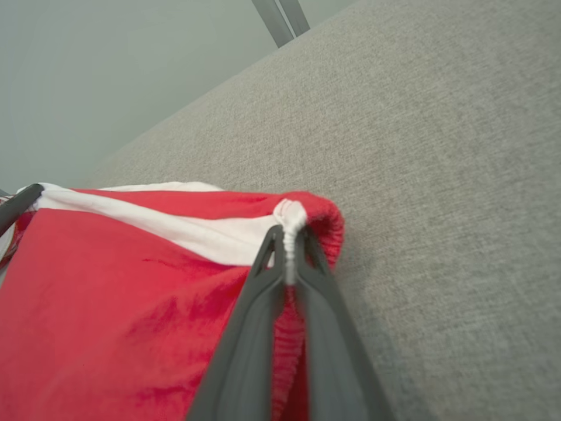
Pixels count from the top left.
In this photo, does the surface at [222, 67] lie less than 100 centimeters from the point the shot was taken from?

yes

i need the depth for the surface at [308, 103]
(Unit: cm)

19.3 centimeters

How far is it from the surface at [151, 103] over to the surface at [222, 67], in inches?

7.8 inches

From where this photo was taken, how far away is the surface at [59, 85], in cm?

63.3 centimeters

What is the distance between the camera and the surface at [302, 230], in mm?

95 millimeters

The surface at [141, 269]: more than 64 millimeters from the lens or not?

yes

